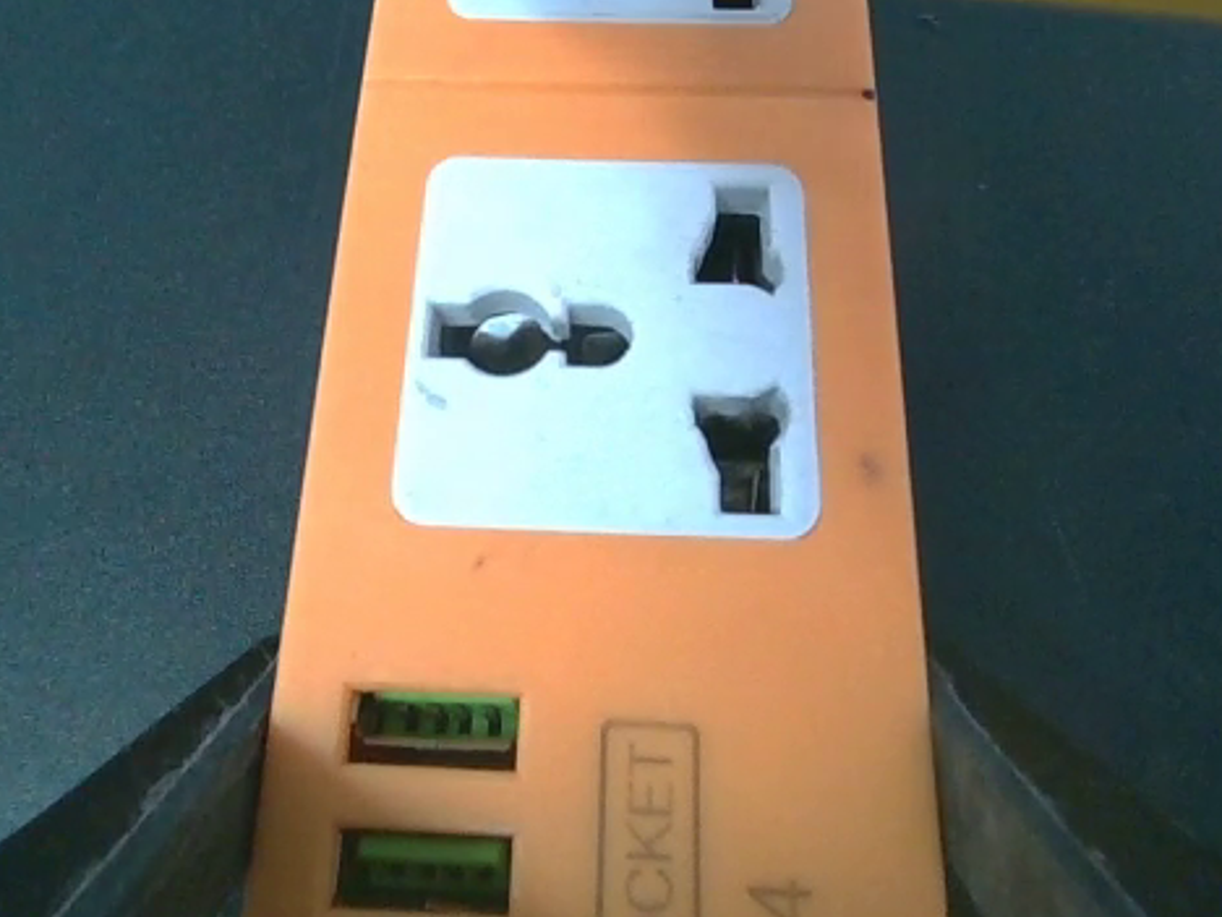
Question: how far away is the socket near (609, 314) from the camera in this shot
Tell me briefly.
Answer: 8.4 cm from the camera.

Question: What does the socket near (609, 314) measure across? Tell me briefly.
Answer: About 3.2 cm.

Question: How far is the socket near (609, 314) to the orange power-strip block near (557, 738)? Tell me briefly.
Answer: About 3.2 cm.

